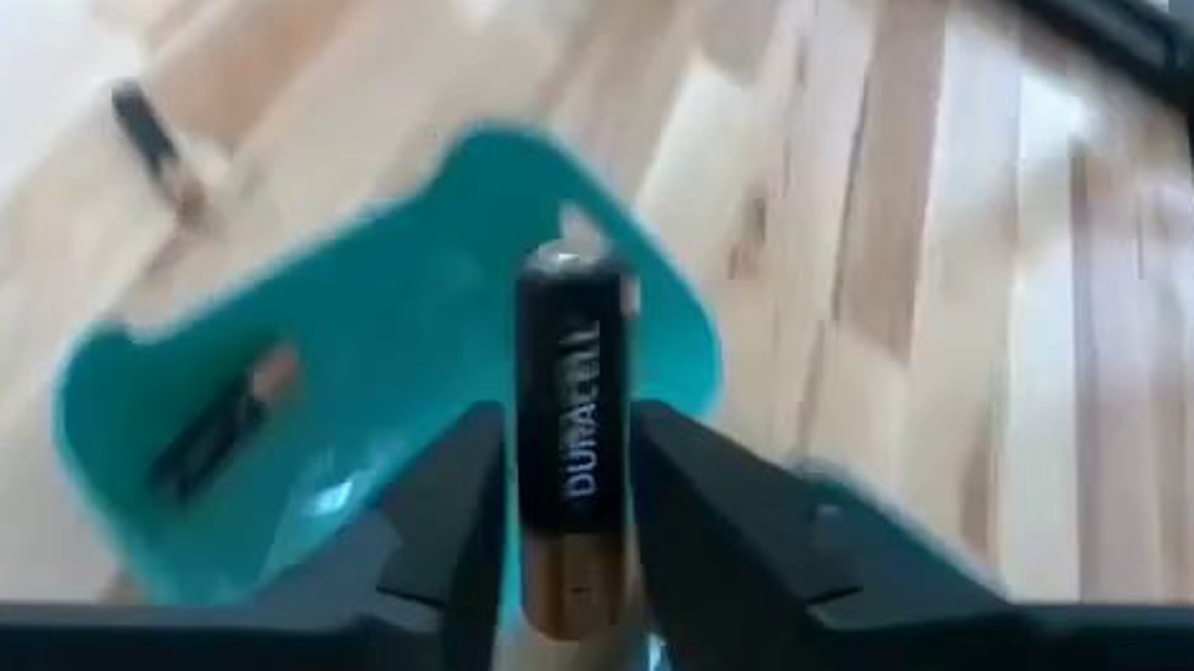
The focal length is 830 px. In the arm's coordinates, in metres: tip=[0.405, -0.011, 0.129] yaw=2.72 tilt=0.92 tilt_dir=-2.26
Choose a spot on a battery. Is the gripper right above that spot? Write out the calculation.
Battery: at (575, 298)
Where the gripper would land: (579, 441)
Error right in the image ≈ -0.009 m
Error up in the image ≈ 0.009 m
Image right, in the arm's axes = (cos(yaw), sin(yaw)) = (cos(2.72), sin(2.72)) = (-0.912, 0.409)
Image up, in the arm's axes = (-sin(yaw), cos(yaw)) = (-0.409, -0.912)
Move = error right * image right + error up * image up = -0.009 * (-0.912, 0.409) + 0.009 * (-0.409, -0.912) = (0.005, -0.012) m
Target = tip + move = (0.405, -0.011) + (0.005, -0.012) = (0.410, -0.023) m
Distance to move = sqrt(0.005^2 + (-0.012)^2) = 0.013 m
Lined up (within 0.02 m)? 0.013 < 0.02, so yes
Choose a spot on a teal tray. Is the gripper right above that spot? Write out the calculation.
Teal tray: at (387, 301)
Where the gripper would land: (579, 441)
Error right in the image ≈ -0.005 m
Error up in the image ≈ 0.091 m
Image right, in the arm's axes = (cos(yaw), sin(yaw)) = (cos(2.72), sin(2.72)) = (-0.912, 0.409)
Image up, in the arm's axes = (-sin(yaw), cos(yaw)) = (-0.409, -0.912)
Move = error right * image right + error up * image up = -0.005 * (-0.912, 0.409) + 0.091 * (-0.409, -0.912) = (-0.033, -0.085) m
Target = tip + move = (0.405, -0.011) + (-0.033, -0.085) = (0.372, -0.096) m
Distance to move = sqrt((-0.033)^2 + (-0.085)^2) = 0.091 m
Lined up (within 0.02 m)? 0.091 >= 0.02, so no
